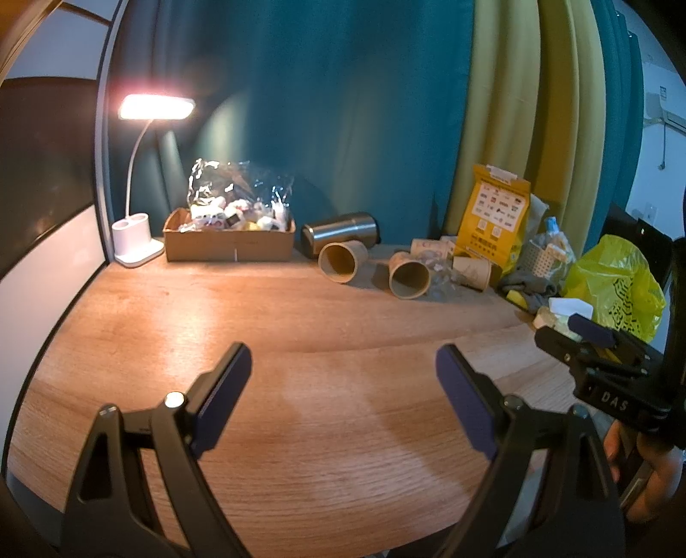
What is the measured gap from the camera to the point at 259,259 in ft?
1.581

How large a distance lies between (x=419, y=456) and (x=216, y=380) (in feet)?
0.723

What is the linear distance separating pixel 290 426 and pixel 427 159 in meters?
0.624

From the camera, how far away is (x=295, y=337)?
1.087ft

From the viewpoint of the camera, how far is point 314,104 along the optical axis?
0.452 m

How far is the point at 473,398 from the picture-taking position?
78 mm

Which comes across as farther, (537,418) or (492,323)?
(492,323)

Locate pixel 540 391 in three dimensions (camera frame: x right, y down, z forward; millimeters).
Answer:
(296, 165, 283)

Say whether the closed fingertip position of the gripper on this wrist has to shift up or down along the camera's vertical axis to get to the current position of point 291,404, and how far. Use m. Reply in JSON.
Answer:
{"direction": "down", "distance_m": 0.092}

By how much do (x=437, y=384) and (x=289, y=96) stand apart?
1.830 feet

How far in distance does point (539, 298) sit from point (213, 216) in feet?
2.151

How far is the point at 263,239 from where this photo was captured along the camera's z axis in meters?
0.462

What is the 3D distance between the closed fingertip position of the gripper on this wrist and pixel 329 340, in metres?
0.212

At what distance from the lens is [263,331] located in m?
0.332

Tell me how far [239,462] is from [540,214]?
0.737 m

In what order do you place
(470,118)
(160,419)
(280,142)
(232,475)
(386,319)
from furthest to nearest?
(470,118), (280,142), (386,319), (232,475), (160,419)

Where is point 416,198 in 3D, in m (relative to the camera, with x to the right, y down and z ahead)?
(0.191, -0.209, 0.628)

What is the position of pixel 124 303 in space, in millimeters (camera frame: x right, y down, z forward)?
(-337, 35, 305)

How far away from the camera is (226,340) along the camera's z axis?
302 millimetres

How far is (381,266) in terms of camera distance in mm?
550

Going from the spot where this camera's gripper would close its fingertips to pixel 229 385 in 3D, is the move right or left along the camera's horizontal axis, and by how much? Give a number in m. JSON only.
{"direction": "left", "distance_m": 0.043}

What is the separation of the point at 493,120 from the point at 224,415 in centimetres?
79.2

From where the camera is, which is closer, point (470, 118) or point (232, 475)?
point (232, 475)

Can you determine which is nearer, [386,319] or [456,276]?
[386,319]

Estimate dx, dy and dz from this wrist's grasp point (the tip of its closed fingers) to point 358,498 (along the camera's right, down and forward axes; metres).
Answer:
(0.014, 0.150, 0.036)

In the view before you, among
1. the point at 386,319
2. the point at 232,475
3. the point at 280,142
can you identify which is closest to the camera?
the point at 232,475

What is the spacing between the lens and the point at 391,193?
0.606 metres
